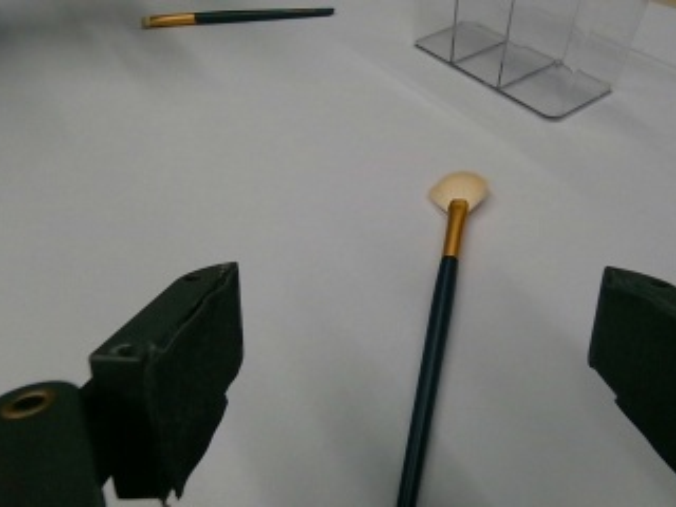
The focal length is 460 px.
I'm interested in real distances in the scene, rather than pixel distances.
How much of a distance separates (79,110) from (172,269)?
0.167 metres

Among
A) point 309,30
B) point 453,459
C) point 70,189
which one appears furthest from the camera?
point 309,30

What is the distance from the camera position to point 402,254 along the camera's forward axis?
0.196 m

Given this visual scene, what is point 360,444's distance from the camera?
5.78 inches

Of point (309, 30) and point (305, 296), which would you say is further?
point (309, 30)

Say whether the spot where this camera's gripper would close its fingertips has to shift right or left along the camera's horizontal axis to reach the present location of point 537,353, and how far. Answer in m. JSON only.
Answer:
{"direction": "right", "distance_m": 0.055}

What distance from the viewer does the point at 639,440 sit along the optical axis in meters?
0.137

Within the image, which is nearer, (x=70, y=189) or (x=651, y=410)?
(x=651, y=410)

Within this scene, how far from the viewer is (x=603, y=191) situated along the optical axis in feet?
0.685

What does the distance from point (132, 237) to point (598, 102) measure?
0.263 m

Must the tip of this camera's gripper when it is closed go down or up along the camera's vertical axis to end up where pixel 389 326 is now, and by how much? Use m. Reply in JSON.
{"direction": "down", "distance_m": 0.019}

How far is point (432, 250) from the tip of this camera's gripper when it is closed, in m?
0.089

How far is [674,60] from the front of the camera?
28.0 cm

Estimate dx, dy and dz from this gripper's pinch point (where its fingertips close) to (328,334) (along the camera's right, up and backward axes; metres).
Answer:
(-0.020, -0.022, -0.063)

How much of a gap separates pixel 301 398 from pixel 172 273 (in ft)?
0.277

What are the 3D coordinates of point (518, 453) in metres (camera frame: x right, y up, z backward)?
(0.057, -0.062, -0.139)

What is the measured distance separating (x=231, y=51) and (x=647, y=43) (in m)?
0.291

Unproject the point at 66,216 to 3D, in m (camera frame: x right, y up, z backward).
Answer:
(-0.134, 0.018, -0.237)

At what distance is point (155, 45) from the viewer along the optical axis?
358 mm

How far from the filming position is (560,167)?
22.2cm

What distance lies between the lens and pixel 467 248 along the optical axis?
0.195 meters

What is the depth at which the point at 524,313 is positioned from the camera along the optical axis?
17.0 cm

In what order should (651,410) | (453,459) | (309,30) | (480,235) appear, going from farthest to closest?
(309,30)
(480,235)
(453,459)
(651,410)

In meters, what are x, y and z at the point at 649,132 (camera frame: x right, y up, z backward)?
(0.168, 0.066, -0.234)

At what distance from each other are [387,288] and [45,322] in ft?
0.461

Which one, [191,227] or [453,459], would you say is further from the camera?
[191,227]

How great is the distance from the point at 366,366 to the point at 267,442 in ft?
0.137
